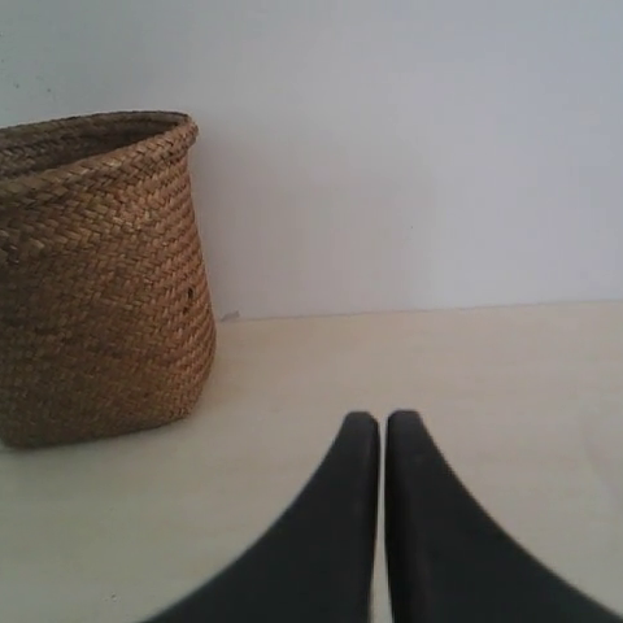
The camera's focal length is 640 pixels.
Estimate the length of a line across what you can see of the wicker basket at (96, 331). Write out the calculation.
Physical size ≈ 30.4 cm
Edge pixels: (73, 119), (102, 437)
Apparent size = √((102 - 73)² + (437 - 119)²) = 319 px
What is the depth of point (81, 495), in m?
0.485
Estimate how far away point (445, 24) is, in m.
0.567
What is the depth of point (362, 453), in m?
0.097
